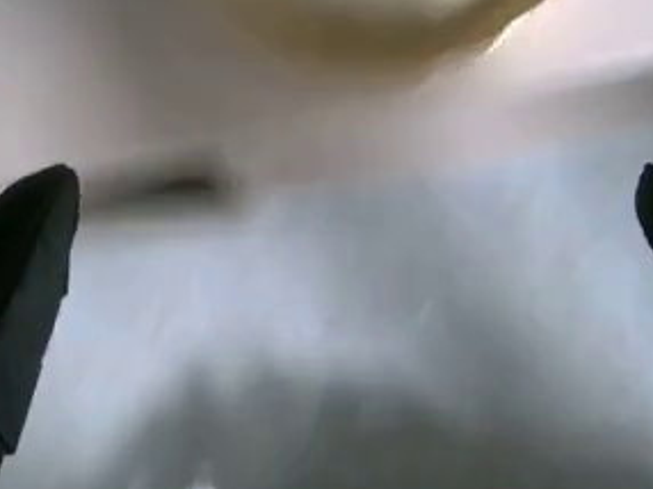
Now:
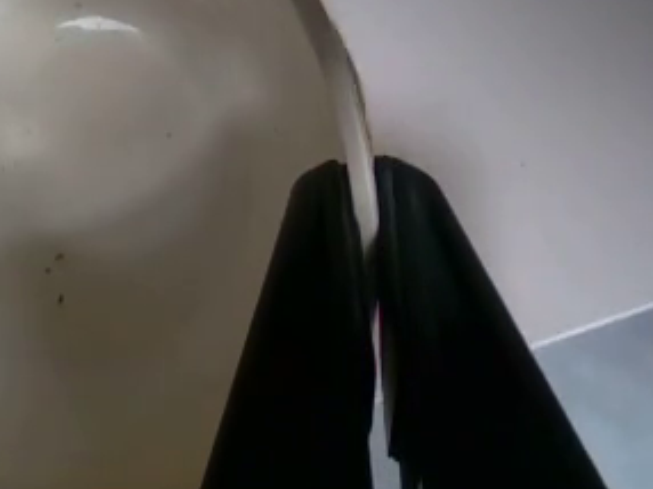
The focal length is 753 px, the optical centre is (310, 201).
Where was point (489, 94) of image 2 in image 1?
out of view
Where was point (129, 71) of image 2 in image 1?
out of view
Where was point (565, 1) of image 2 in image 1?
out of view
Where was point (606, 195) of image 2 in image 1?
out of view
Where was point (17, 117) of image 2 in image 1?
out of view
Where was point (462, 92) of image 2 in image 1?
out of view
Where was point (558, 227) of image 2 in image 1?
out of view
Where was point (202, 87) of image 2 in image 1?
out of view
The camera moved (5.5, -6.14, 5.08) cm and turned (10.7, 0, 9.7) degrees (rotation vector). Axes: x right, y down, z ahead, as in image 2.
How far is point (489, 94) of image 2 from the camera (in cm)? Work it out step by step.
In image 1: out of view, so can't triangulate
Depth by eye ≈ 21.7 cm
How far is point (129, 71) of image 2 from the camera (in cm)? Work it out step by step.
In image 1: out of view, so can't triangulate
Depth by eye ≈ 18.0 cm
